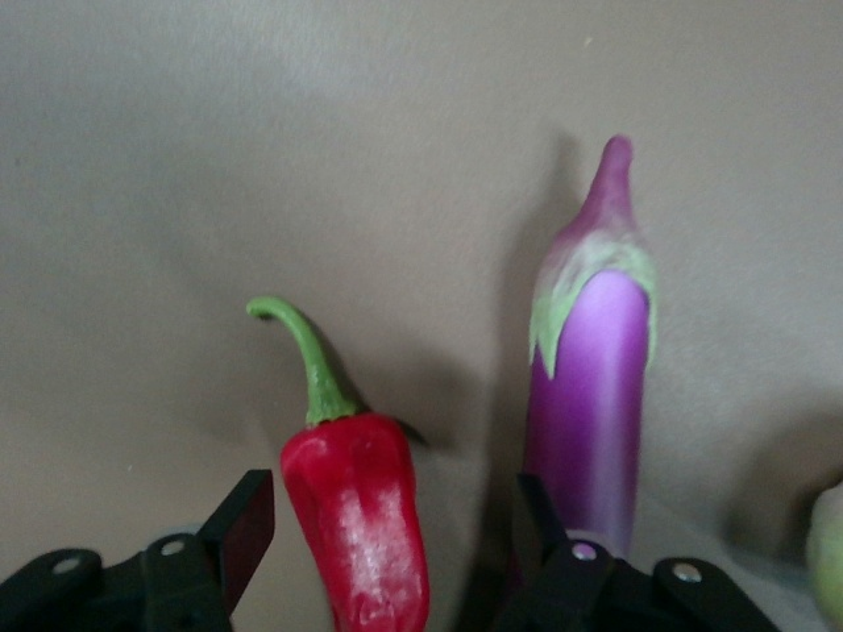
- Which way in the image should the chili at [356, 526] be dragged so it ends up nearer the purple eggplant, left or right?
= right
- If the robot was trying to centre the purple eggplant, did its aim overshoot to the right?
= no
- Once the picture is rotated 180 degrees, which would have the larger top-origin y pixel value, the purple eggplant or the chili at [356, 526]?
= the purple eggplant
